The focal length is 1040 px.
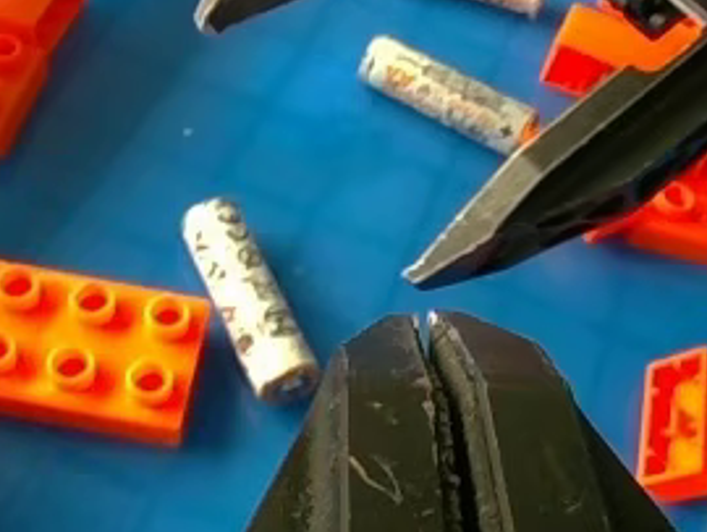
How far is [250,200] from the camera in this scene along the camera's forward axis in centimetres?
24.2

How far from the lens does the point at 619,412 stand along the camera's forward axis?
0.219 metres

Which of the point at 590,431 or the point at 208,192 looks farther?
the point at 208,192

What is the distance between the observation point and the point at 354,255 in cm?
23.8

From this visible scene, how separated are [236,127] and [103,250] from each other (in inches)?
1.95

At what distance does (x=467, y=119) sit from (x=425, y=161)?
0.015 meters

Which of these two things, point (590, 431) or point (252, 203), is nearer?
point (590, 431)

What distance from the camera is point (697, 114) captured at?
178 millimetres

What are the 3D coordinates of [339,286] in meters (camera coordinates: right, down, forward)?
(-0.003, 0.005, 0.231)

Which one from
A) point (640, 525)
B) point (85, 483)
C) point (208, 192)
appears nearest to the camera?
point (640, 525)

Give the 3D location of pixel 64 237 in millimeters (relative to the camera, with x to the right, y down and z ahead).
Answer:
(-64, -6, 227)

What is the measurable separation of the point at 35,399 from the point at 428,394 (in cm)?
13.0

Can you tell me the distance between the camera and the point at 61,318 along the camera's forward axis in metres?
0.201

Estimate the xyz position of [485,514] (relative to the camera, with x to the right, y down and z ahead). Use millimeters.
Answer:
(9, 16, 68)

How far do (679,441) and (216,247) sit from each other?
103 millimetres

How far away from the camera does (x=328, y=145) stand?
0.257m

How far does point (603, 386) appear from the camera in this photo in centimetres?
22.3

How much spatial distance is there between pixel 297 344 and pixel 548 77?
117 mm

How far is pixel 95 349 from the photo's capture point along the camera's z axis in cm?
19.8

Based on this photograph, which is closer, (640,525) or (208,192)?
(640,525)

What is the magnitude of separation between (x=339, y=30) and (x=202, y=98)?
4.6 cm

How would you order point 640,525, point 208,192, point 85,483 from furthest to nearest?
point 208,192 > point 85,483 > point 640,525

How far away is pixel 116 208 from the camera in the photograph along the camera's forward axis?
23.4 cm
